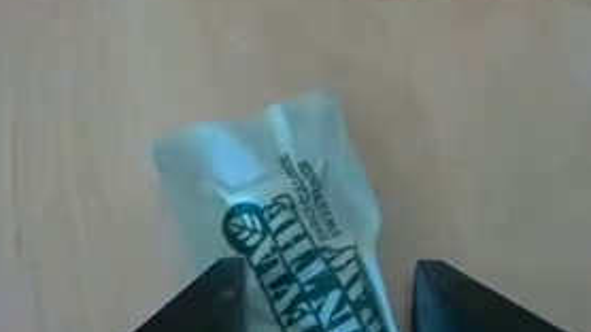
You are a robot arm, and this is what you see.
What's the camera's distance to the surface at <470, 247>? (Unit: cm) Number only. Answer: 11.4
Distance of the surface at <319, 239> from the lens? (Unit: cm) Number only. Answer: 11.1
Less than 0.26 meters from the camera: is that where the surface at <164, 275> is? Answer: yes
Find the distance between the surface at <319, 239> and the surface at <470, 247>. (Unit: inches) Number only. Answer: 1.0
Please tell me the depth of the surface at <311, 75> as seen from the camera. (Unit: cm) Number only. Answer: 12.9
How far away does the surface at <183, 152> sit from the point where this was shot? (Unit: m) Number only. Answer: 0.121
